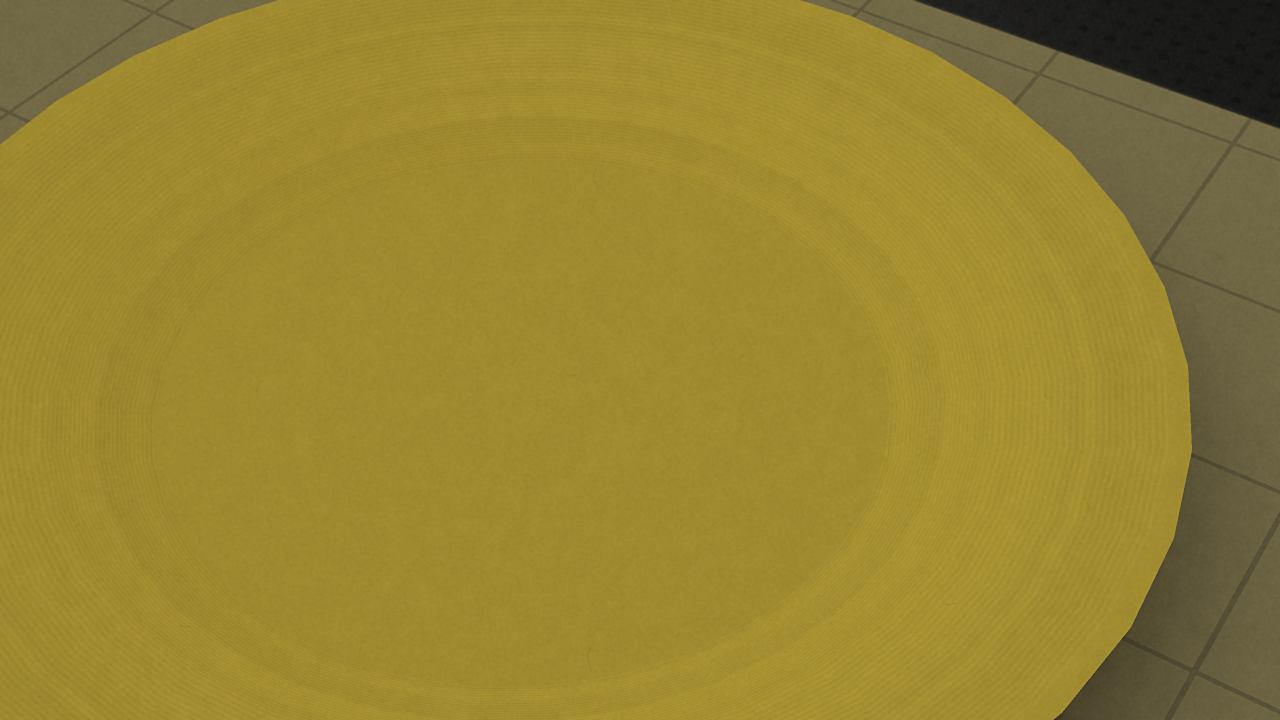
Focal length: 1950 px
The plate at 568,377 — depth?
[A] 11.6 inches [B] 23.9 inches [C] 101.4 inches [D] 49.2 inches
A
Give me the range from the camera to the spot at pixel 550,94.
[A] 6.2 inches [B] 2.9 inches [C] 13.3 inches
C
How far off is the spot at pixel 333,128 from whoever took this picture?
[A] 23.3 inches [B] 7.2 inches [C] 13.0 inches [D] 4.0 inches
C
checking depth order, the spot at pixel 206,702 or the spot at pixel 1067,374 nearer the camera?
[A] the spot at pixel 206,702 [B] the spot at pixel 1067,374
A
Looking at this photo, is the spot at pixel 782,532 or the spot at pixel 302,198 farther from where the picture was taken?
[A] the spot at pixel 782,532 [B] the spot at pixel 302,198
B
Checking: how far is the spot at pixel 176,706 from my camera right now?
[A] 9.5 inches [B] 2.6 inches [C] 1.4 inches [D] 5.0 inches
A
